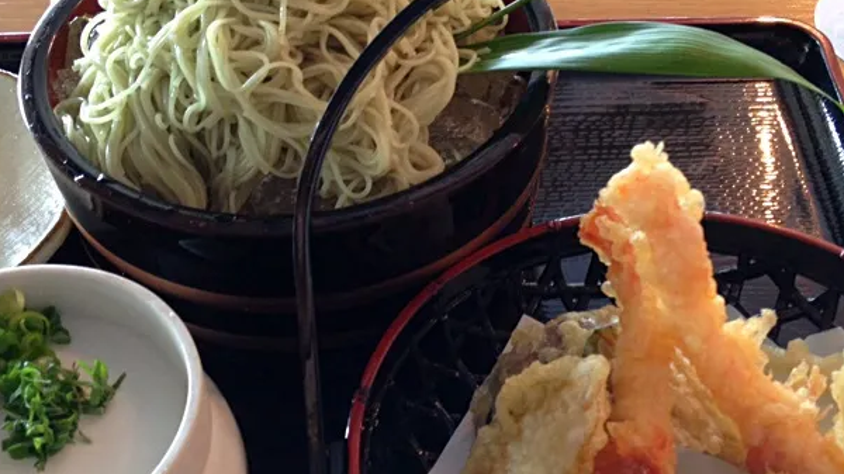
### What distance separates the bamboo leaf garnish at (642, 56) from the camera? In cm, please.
46.8 centimeters, roughly.

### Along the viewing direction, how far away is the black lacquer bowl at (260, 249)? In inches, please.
About 17.5 inches from the camera.

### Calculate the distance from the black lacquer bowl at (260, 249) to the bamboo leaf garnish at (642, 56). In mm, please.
About 122 millimeters, straight-line.

